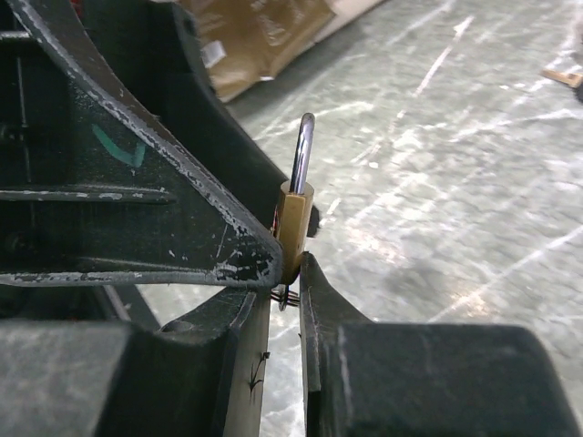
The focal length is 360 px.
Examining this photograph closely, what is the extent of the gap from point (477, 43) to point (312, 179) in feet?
0.64

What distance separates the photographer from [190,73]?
15.7cm

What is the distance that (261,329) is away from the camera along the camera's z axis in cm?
10.7

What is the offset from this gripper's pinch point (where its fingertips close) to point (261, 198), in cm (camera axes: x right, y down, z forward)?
(-1.1, -2.7, 1.0)

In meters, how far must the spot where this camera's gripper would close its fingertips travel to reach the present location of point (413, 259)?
0.15

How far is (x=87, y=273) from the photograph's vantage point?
97 mm

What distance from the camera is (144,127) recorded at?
0.09 m

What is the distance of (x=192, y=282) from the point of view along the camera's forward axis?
0.10 meters

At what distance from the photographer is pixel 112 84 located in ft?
0.31

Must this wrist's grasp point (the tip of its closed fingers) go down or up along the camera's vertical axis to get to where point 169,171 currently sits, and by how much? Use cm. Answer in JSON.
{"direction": "up", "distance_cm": 3.0}

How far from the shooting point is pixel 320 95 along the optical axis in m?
0.40

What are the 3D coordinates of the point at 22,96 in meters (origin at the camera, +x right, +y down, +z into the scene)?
(-0.073, -0.032, 0.094)

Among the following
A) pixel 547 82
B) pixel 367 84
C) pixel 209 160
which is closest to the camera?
pixel 209 160

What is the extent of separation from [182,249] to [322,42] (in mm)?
412

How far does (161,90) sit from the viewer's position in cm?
16.1

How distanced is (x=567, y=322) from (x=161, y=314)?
35.6 centimetres

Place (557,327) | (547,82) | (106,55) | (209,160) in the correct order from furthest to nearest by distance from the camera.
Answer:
(547,82)
(557,327)
(209,160)
(106,55)

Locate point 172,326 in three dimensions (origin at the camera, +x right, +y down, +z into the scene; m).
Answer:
(-0.026, 0.023, 0.075)

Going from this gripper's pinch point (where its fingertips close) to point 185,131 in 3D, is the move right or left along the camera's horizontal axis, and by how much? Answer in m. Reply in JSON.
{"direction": "left", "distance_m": 0.046}

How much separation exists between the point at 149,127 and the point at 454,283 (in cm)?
22.5

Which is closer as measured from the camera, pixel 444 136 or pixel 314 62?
pixel 444 136

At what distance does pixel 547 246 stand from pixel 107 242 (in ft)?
0.82

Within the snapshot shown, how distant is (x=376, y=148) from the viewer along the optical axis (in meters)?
0.33

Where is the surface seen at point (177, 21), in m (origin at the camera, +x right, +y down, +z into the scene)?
(-0.053, -0.086, 0.156)

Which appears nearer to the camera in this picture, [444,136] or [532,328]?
[532,328]

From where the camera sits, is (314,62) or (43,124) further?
(314,62)
